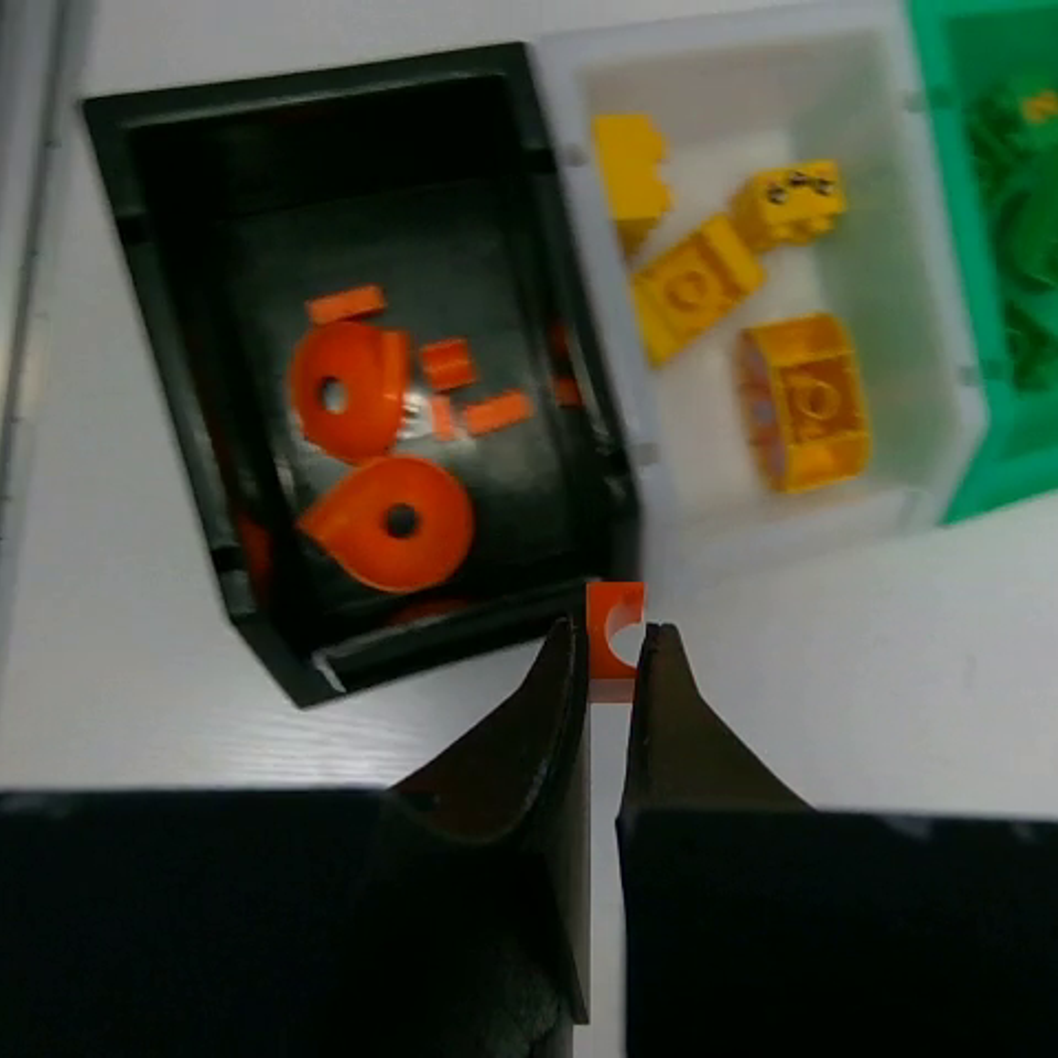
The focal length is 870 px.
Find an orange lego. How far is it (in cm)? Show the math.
Position in the image: (801, 384)
Edge pixels: (786, 322), (821, 486)
Span in pixels = √((821 − 786)² + (486 − 322)²) = 168 px
True span ≈ 6.2 cm
Depth = focal length × true span / span in pixels = 870 × 6.2 / 168 = 32.1 cm
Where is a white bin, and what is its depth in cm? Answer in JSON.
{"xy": [781, 87], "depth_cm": 29.8}
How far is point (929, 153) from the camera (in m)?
0.276
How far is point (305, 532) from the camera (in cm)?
29.8
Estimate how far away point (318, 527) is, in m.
0.293
